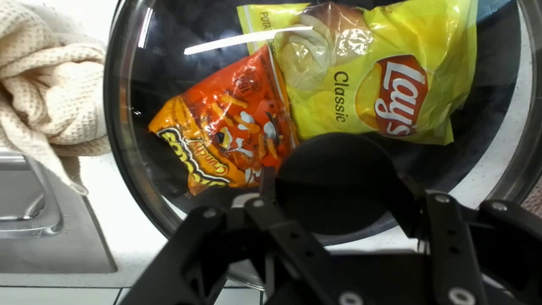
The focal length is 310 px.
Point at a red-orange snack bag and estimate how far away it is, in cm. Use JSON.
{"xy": [225, 124], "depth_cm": 22.5}
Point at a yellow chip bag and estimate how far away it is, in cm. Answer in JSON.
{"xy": [377, 64], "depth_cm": 19.9}
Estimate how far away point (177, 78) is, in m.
0.25
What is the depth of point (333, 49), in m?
0.21
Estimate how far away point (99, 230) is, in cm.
38.4
